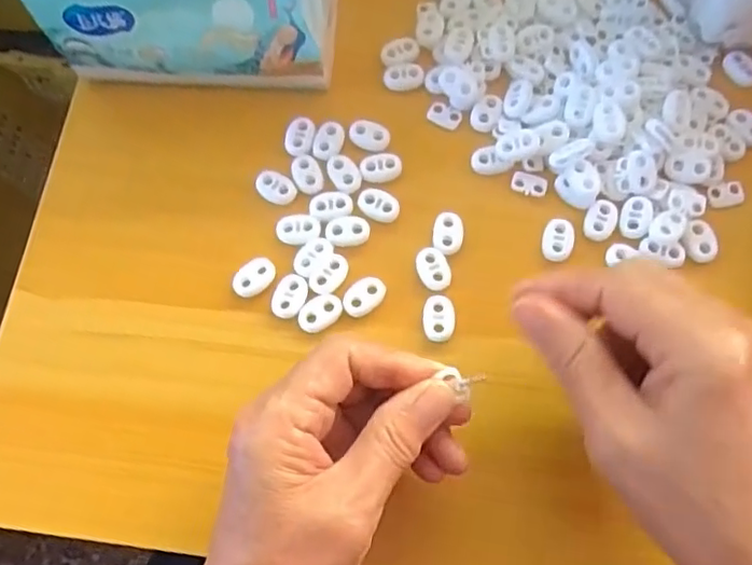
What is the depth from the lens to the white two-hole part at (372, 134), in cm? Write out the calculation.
Edges: (348, 136), (390, 136)
True size across the view ≈ 2.2 cm
Apparent size = 390 − 348 = 42 px
Focal length ≈ 640 px
Distance = focal length × true size / apparent size = 640 × 2.2 / 42 = 33.5 cm
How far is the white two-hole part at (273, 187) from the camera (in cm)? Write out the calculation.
Edges: (255, 187), (296, 187)
True size across the view ≈ 2.2 cm
Apparent size = 296 − 255 = 41 px
Distance = focal length × true size / apparent size = 640 × 2.2 / 41 = 34.3 cm
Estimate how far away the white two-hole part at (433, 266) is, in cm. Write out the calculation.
Edges: (433, 247), (433, 291)
True size across the view ≈ 2.2 cm
Apparent size = 291 − 247 = 44 px
Distance = focal length × true size / apparent size = 640 × 2.2 / 44 = 32.0 cm
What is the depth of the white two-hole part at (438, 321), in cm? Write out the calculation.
Edges: (438, 294), (438, 343)
True size across the view ≈ 2.4 cm
Apparent size = 343 − 294 = 49 px
Distance = focal length × true size / apparent size = 640 × 2.4 / 49 = 31.3 cm
